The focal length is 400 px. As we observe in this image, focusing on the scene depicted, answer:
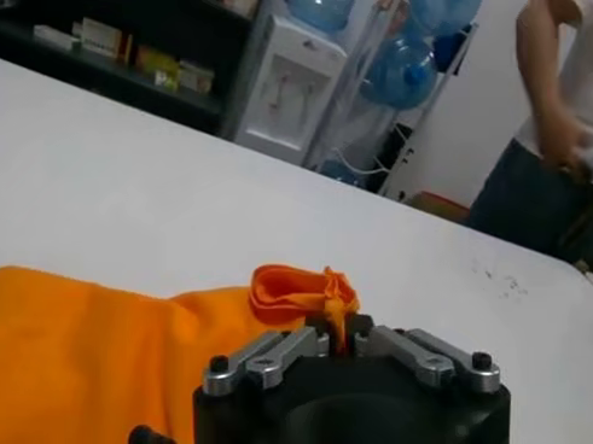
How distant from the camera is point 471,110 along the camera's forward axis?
2.033 meters

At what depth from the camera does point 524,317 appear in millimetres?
545

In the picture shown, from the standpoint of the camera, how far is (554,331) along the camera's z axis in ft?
1.809

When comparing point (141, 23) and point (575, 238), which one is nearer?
point (575, 238)

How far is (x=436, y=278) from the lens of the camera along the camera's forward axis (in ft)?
1.762

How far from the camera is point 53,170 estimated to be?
403 millimetres

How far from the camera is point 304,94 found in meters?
1.573

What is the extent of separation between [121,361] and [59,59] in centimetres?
160.7

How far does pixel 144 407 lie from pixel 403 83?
149.4cm

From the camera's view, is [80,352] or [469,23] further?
[469,23]

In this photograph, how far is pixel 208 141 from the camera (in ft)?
1.954

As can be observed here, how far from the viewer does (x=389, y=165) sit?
1897 mm

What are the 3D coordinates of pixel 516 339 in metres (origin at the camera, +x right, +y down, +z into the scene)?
(0.283, 0.151, 0.490)

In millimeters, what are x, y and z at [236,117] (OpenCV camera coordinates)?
(-252, -438, 1690)

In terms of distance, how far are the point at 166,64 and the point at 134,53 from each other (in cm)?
13.6

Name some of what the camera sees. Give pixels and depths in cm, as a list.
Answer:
- orange T-shirt (74, 349): 25.0 cm
- table (110, 181): 42.5 cm

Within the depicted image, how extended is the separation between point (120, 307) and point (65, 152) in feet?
0.781

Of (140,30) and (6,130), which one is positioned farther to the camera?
(140,30)
